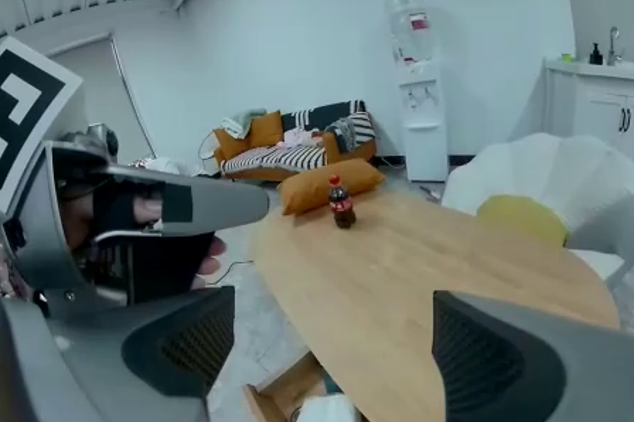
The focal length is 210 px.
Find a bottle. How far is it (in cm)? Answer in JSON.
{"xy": [340, 200], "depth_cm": 55.3}
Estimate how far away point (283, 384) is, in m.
0.335
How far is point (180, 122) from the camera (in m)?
2.544
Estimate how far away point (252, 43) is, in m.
1.976
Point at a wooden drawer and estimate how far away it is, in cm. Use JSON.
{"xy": [299, 378], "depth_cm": 35.4}
